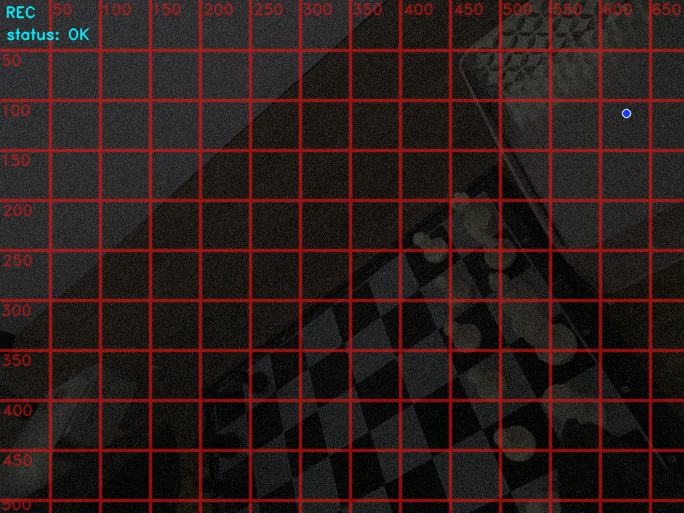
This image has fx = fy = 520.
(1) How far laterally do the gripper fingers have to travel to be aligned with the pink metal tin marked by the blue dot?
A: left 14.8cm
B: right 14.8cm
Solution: B
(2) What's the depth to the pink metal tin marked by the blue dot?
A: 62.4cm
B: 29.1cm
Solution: B
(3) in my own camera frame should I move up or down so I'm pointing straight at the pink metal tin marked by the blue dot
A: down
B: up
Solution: B
